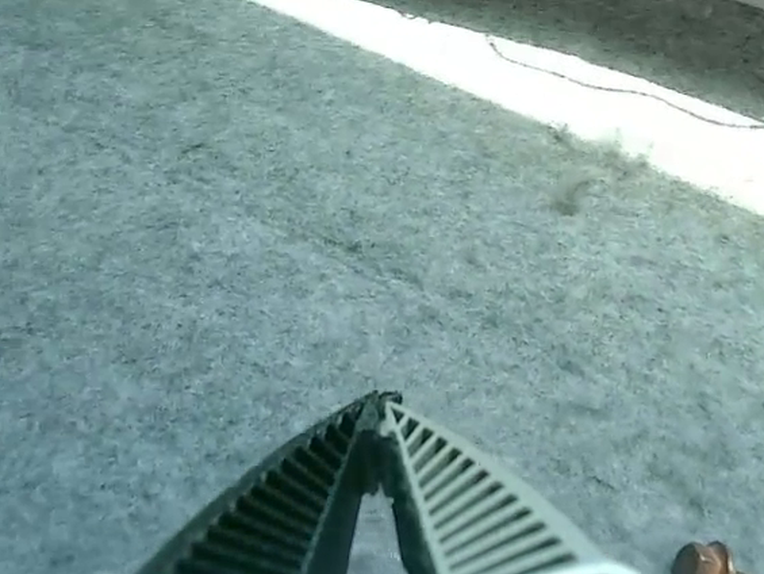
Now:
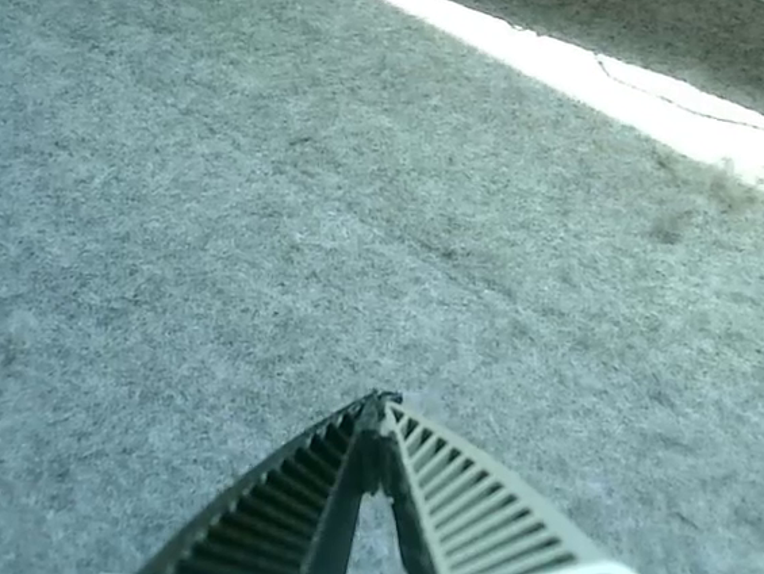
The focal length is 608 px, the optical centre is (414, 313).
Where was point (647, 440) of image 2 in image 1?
[559, 410]
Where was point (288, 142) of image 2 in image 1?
[180, 150]
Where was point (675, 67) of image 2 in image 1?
[565, 42]
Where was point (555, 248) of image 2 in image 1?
[458, 230]
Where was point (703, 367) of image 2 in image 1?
[609, 332]
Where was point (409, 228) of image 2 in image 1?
[310, 225]
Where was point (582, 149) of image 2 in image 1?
[479, 131]
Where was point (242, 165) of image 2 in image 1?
[133, 178]
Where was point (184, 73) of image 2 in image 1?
[64, 90]
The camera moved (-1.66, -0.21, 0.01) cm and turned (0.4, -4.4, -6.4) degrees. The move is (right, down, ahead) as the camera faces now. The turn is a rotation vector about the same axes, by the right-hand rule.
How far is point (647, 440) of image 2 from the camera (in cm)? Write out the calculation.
Same point in image 1: (559, 410)
Lens distortion: small
Corrected for the turn = (559, 410) rotated by (-0.4, 4.4, 6.4) degrees = (597, 435)
Shift in x = 597 - 647 = -50 px
Pixels from centre = 597 - 414 = 183 px
Depth = (focal length * move right - pixels from centre * move ahead) / shift = (608 * (-1.66) - 183 * 0.01) / (-50) = (-1009.28 - 1.83) / (-50) = -1011.11 / (-50) = 20.2 cm
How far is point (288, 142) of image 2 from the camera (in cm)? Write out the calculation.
Same point in image 1: (180, 150)
Lens distortion: small
Corrected for the turn = (180, 150) rotated by (-0.4, 4.4, 6.4) degrees = (251, 137)
Shift in x = 251 - 288 = -37 px
Pixels from centre = 251 - 414 = -163 px
Depth = (focal length * move right - pixels from centre * move ahead) / shift = (608 * (-1.66) - (-163) * 0.01) / (-37) = (-1009.28 - (-1.63)) / (-37) = -1007.65 / (-37) = 27.2 cm
